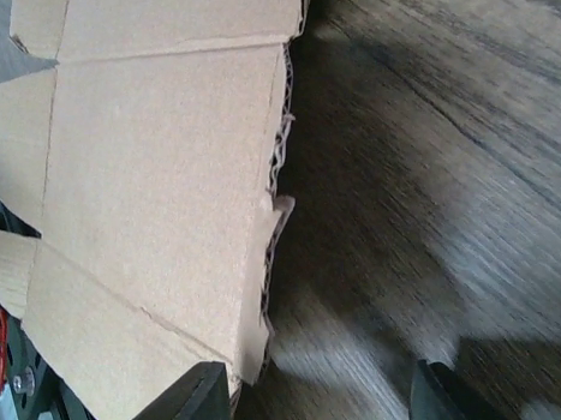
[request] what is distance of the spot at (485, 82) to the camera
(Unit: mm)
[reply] 92 millimetres.
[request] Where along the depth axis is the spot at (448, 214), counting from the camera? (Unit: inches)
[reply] 3.8 inches.
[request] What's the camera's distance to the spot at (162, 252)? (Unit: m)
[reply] 0.162 metres.
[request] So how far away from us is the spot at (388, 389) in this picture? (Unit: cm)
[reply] 10.7 centimetres.
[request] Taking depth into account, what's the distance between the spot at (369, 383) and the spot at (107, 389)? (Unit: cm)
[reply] 11.4 centimetres.
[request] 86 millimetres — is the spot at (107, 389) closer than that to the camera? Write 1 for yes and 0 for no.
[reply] 0
